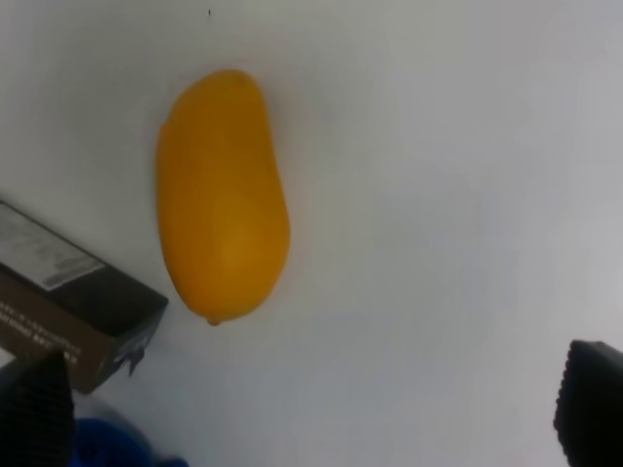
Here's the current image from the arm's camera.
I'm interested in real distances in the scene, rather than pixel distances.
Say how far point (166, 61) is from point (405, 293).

Approx. 18.5 cm.

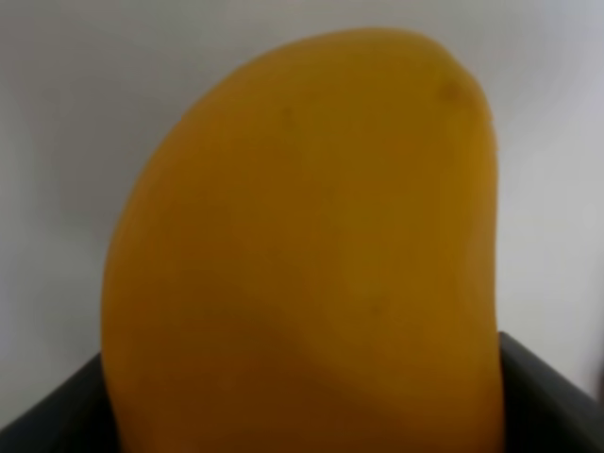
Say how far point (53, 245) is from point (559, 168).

Approx. 13.0 cm.

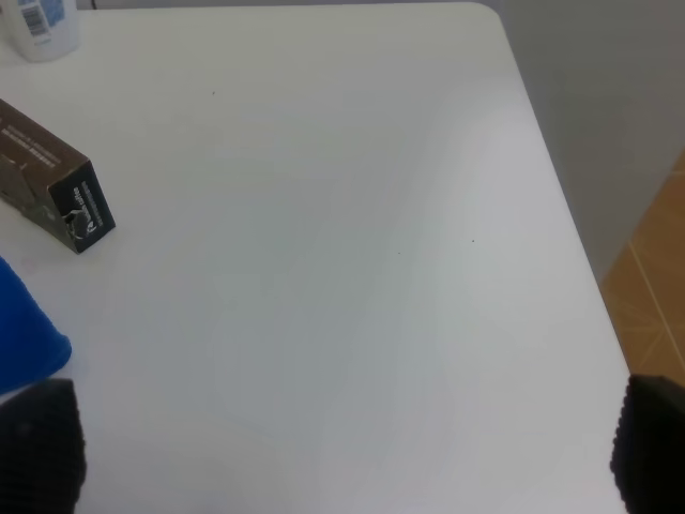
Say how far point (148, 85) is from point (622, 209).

Approx. 78.8 cm.

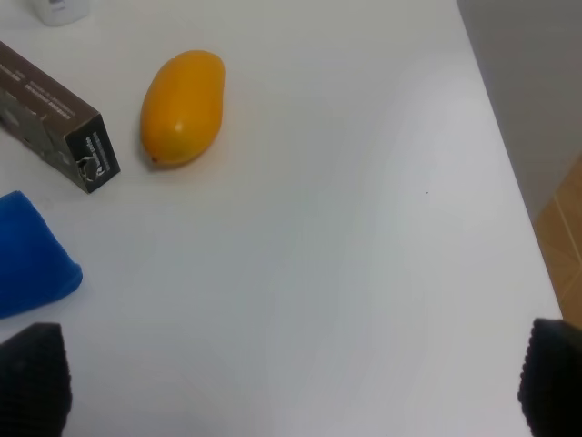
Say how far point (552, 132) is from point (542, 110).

Approx. 7.1 cm.

